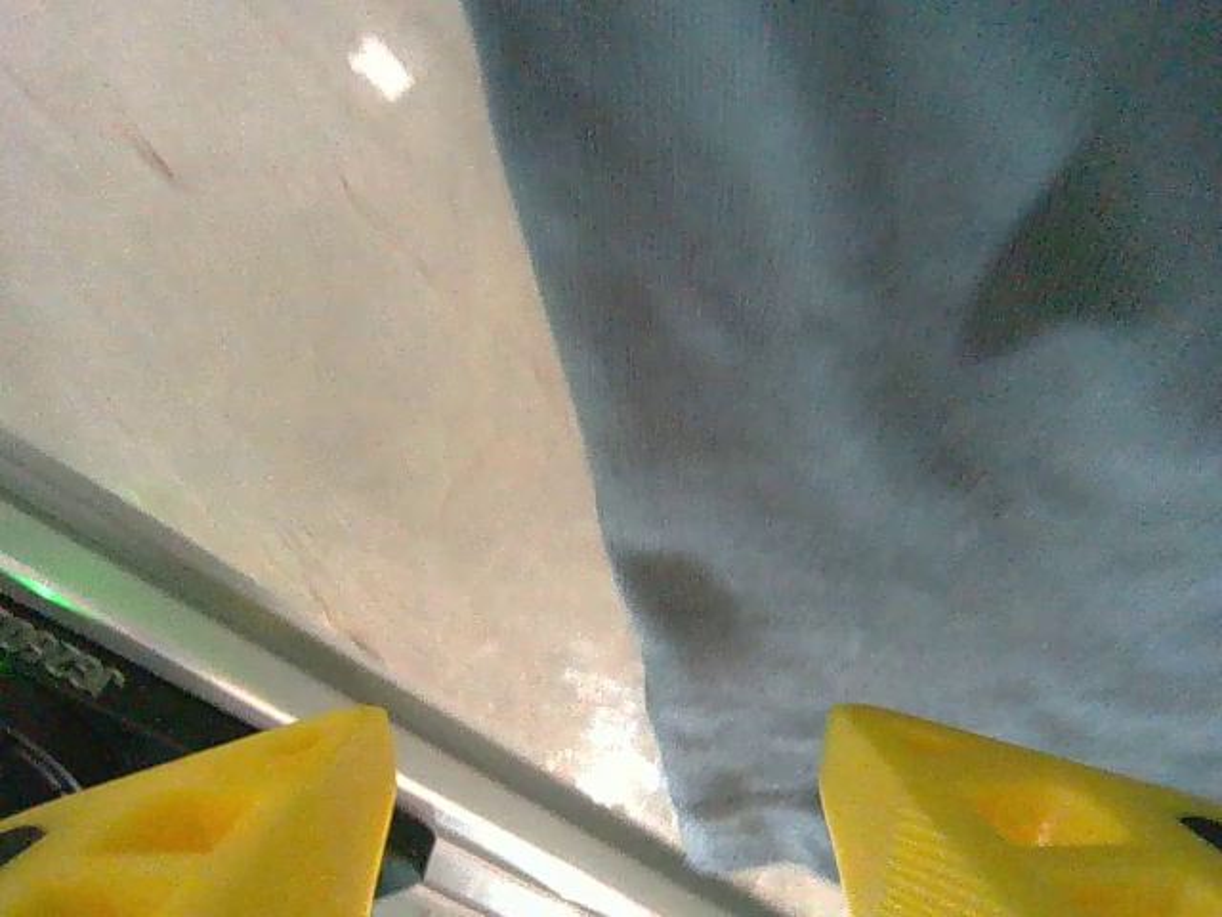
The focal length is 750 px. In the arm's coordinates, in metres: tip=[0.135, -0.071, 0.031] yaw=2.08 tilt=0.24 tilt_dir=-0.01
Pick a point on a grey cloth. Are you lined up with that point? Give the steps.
Grey cloth: pixel (875, 256)
Going straight down, the gripper lands at: (623, 605)
Gap right in the picture ≈ 0.024 m
Gap up in the picture ≈ 0.057 m
Picture right, in the arm's axes = (cos(yaw), sin(yaw)) = (cos(2.08), sin(2.08)) = (-0.487, 0.873)
Picture up, in the arm's axes = (-sin(yaw), cos(yaw)) = (-0.873, -0.487)
Move = gap right * picture right + gap up * picture up = 0.024 * (-0.487, 0.873) + 0.057 * (-0.873, -0.487) = (-0.061, -0.007) m
Goal = tip + move = (0.135, -0.071) + (-0.061, -0.007) = (0.074, -0.078) m
Length of the move = sqrt((-0.061)^2 + (-0.007)^2) = 0.061 m
Lined up (within 0.02 m)? 0.061 >= 0.02, so no
